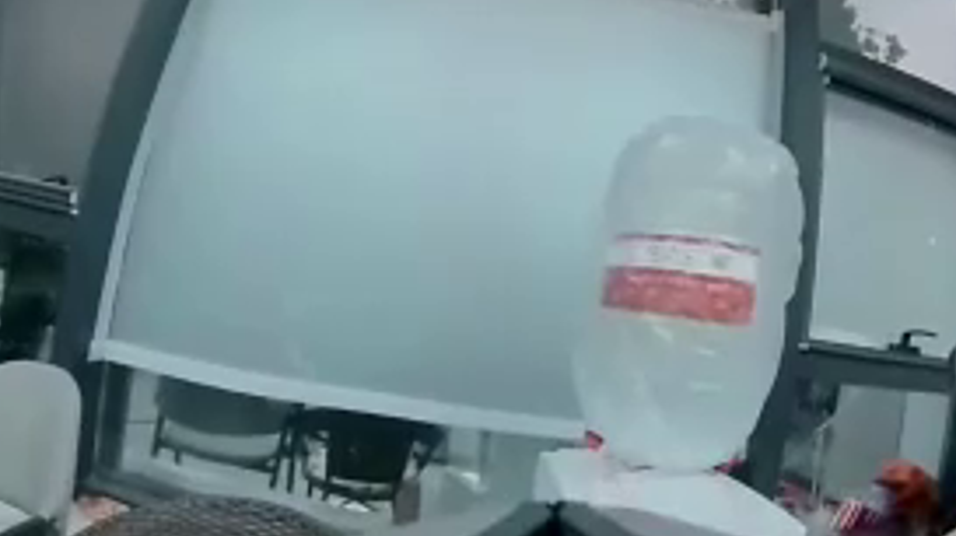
[request] Tell me how far into the scene the bottle at (677,359) sits, measured from the camera.
[reply] ~60.1 cm
[request] Can I get the width of the bottle at (677,359)?
[reply] ~23.0 cm
[request] What's the end-to-end length of the bottle at (677,359)?
[reply] ~43.1 cm
